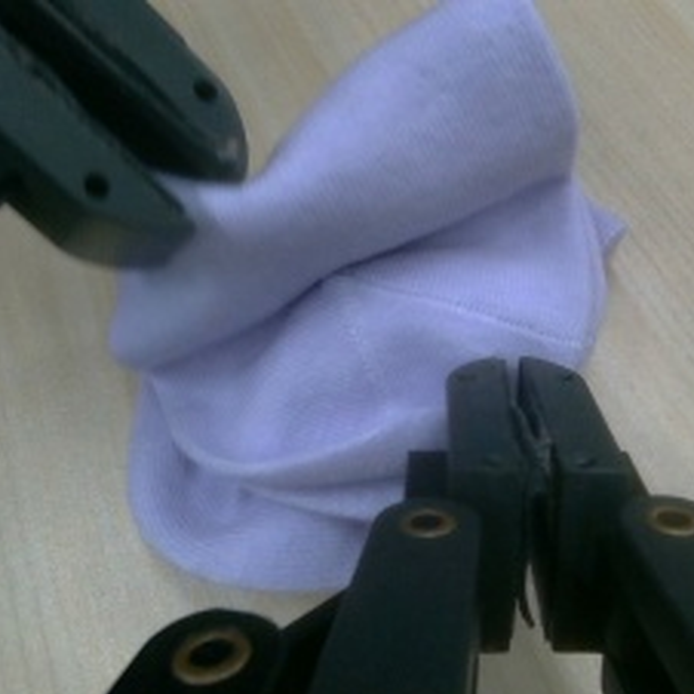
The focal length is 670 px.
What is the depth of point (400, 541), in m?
0.06
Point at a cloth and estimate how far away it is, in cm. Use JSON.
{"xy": [413, 290], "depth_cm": 9.5}
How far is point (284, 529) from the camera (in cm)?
10.1
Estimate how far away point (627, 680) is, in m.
0.06
